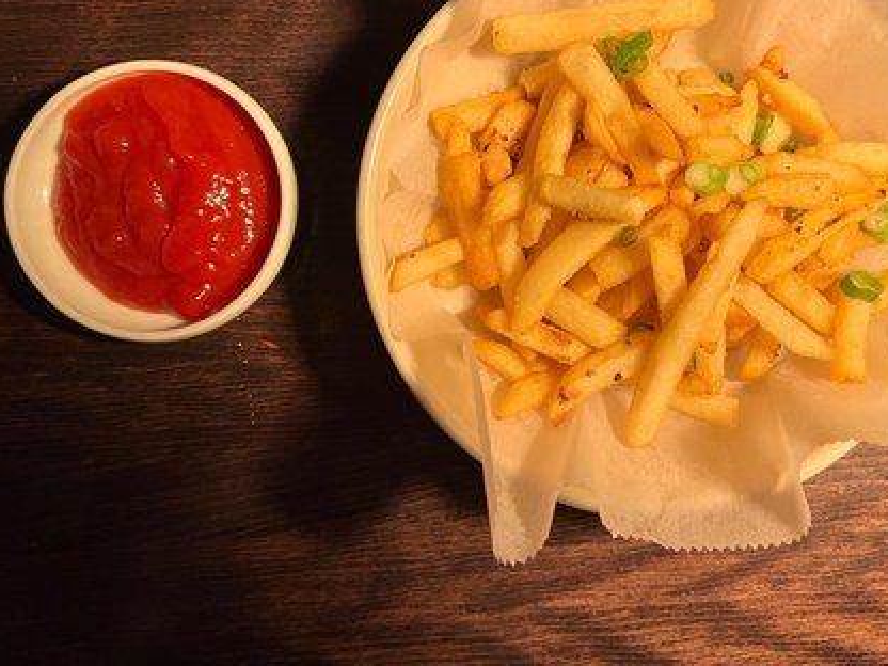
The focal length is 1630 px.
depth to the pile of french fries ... 0.455 m
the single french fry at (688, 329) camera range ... 0.443 m
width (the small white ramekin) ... 0.085 m
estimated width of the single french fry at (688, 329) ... 0.009 m
